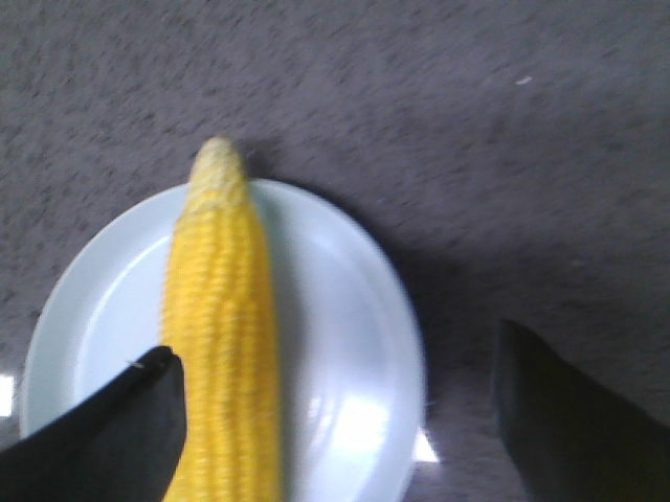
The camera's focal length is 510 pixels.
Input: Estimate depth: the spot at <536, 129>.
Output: It's about 0.226 metres away.
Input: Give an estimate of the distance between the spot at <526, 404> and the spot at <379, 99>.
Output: I get 0.173 metres.
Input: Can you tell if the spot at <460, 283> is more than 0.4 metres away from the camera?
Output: no
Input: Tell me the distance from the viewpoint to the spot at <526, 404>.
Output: The camera is 0.099 metres from the spot at <526, 404>.
